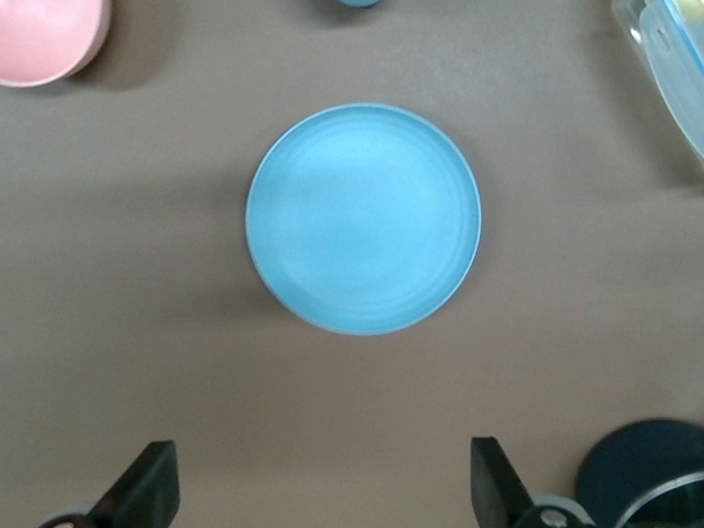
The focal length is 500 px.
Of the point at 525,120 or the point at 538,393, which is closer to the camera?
the point at 525,120

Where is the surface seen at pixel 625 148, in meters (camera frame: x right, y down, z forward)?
(0.236, -0.099, 0.423)

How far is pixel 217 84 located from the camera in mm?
422

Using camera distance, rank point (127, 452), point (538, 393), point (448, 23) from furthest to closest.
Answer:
point (127, 452), point (538, 393), point (448, 23)

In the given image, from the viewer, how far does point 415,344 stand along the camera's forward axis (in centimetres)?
47.6

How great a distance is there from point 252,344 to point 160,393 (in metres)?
0.109

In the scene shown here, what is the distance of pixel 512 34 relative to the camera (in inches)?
15.84

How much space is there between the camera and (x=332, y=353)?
482 mm

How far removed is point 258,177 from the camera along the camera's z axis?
430mm

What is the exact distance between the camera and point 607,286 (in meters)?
0.454

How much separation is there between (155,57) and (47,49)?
85 millimetres

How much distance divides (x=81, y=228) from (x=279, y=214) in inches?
7.26

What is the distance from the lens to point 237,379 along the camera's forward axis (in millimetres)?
491

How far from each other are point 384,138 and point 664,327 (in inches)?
12.48

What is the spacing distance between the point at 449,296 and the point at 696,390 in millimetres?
272

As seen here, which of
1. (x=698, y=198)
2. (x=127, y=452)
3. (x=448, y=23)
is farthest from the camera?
(x=127, y=452)

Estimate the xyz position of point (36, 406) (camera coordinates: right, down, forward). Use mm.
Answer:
(-321, 145, 508)

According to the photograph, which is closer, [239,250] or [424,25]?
[424,25]

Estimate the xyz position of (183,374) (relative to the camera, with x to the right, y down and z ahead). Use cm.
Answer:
(-16.5, 10.8, 49.2)

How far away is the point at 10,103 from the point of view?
43.1cm

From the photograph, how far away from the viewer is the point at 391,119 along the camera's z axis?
0.417 metres

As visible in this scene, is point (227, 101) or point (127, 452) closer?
point (227, 101)

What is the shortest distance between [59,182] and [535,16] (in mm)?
433
